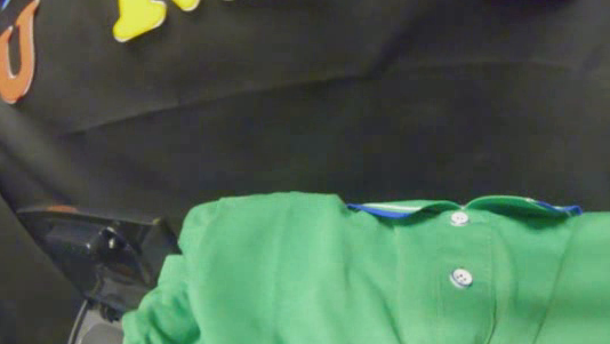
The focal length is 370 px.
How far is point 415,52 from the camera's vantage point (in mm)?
507

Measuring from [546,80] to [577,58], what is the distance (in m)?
0.064

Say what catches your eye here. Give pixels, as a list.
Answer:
- dark machine (95, 264)

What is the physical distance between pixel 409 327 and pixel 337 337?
36 mm

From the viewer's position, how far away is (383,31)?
0.492 meters

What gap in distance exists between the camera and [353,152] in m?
0.663

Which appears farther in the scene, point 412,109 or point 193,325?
point 412,109

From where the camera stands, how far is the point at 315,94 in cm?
58.8

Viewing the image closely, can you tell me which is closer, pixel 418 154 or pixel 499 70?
pixel 499 70

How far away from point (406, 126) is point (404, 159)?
0.081 m

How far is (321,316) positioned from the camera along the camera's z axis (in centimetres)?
17.7

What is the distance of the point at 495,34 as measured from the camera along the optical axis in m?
0.459

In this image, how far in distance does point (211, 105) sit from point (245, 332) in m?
0.524

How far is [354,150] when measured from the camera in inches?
25.93

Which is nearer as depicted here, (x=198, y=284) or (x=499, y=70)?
(x=198, y=284)

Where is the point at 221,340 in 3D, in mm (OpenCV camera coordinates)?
(-50, 91, 173)

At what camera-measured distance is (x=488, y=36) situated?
0.462 m

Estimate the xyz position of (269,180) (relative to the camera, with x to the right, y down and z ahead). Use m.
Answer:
(-0.073, 0.016, 0.756)
